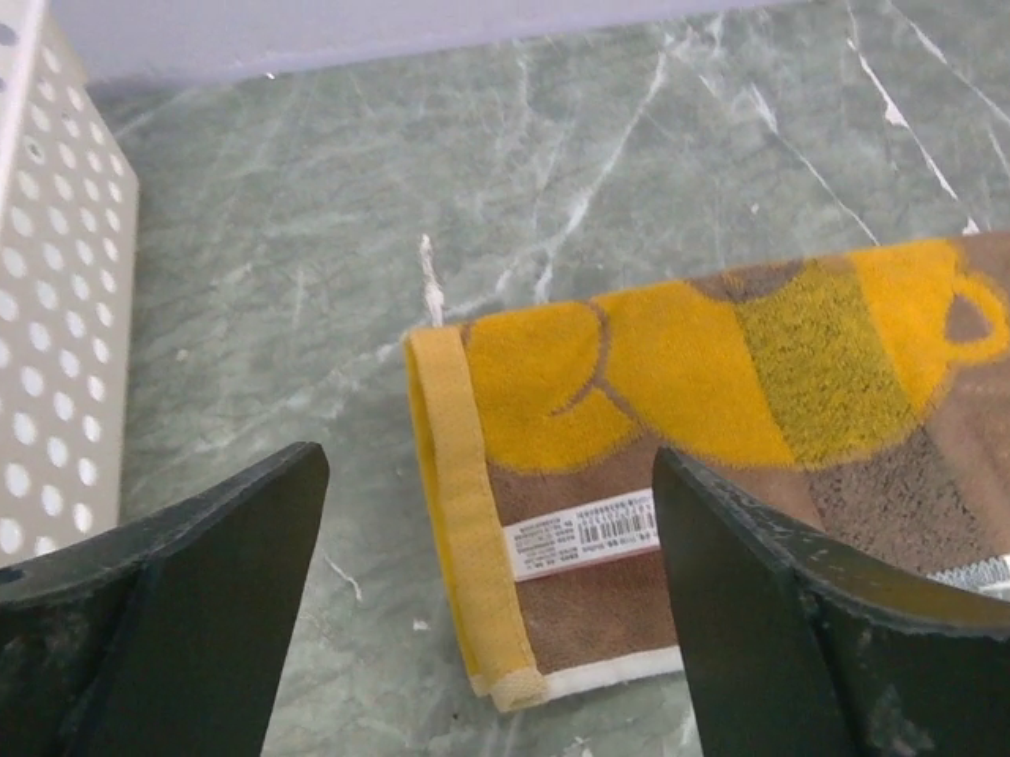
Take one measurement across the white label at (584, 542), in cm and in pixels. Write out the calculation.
Real size ≈ 1.7 cm
Endpoints: (576, 509), (590, 564)
Apparent size = √((590 - 576)² + (564 - 509)²) = 57 px
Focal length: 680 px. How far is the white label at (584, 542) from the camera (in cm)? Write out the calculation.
Depth = focal length · real size / apparent size = 680 · 1.7 / 57 = 20.3 cm
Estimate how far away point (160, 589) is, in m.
0.081
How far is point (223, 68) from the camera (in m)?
0.328
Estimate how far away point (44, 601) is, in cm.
6.6
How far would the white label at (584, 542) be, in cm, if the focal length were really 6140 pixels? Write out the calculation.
Depth = focal length · real size / apparent size = 6140 · 1.7 / 57 = 183.1 cm
